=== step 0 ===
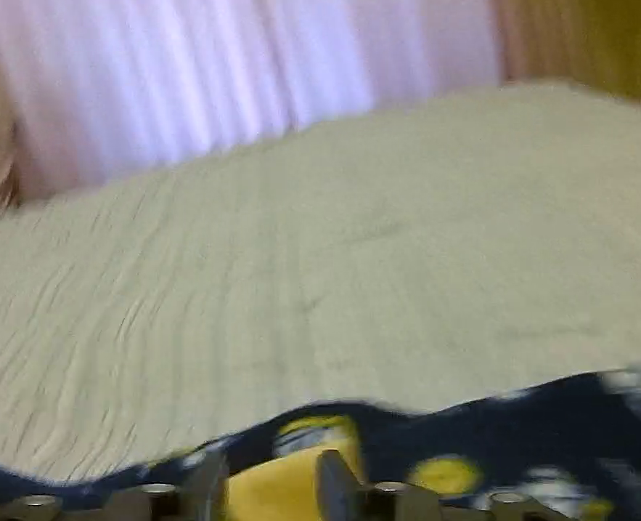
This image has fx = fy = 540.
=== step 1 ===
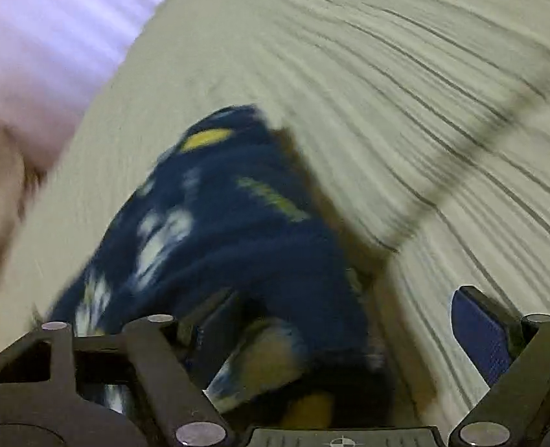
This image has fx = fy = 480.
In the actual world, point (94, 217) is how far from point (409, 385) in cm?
60.8 centimeters.
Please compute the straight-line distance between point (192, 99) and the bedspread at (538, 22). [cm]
44.9 centimeters.
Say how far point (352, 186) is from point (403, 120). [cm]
4.5 centimeters.
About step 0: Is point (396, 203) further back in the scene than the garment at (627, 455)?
Yes.
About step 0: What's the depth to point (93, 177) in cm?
184.4 centimeters.
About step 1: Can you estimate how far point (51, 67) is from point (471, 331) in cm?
206.5 centimeters.
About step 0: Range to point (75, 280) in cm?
70.3 centimeters.
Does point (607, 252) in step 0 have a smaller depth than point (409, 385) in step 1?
No.
